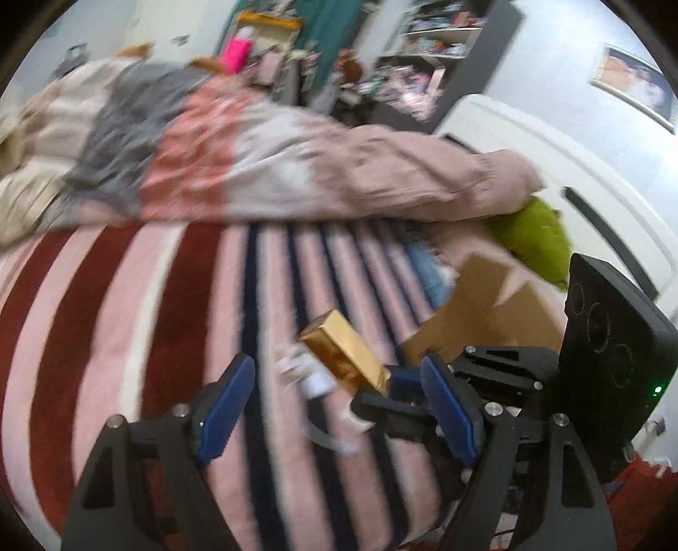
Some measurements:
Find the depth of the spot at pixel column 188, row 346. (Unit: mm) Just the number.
247

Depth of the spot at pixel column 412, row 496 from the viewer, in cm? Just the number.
21.6

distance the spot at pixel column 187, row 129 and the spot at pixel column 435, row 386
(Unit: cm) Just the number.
48.3

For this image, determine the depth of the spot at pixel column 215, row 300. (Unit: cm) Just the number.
30.4

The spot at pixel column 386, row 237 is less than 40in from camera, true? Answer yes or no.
Yes.

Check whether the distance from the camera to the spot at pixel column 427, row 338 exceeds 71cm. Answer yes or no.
No.

